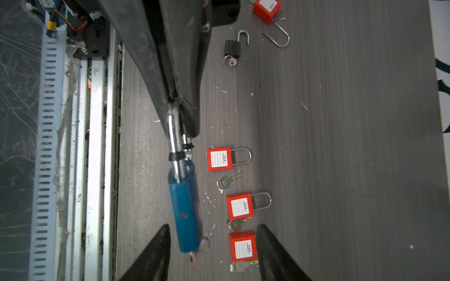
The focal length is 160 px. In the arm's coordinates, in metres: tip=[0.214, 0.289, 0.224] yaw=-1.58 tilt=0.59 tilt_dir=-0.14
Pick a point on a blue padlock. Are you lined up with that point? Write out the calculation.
Blue padlock: pixel (185, 214)
Spot straight below the gripper: (204, 183)
Error right in the picture ≈ -0.015 m
Error up in the picture ≈ 0.015 m (measured parallel to the ground, though from here the point appears below the landing spot)
Picture right, in the arm's axes = (cos(yaw), sin(yaw)) = (cos(-1.58), sin(-1.58)) = (-0.009, -1.000)
Picture up, in the arm's axes = (-sin(yaw), cos(yaw)) = (1.000, -0.009)
Move = error right * picture right + error up * picture up = -0.015 * (-0.009, -1.000) + 0.015 * (1.000, -0.009) = (0.015, 0.015) m
Target = tip + move = (0.214, 0.289) + (0.015, 0.015) = (0.229, 0.304) m
Distance to move = sqrt(0.015^2 + 0.015^2) = 0.021 m
Lined up (within 0.02 m)? 0.021 >= 0.02, so no
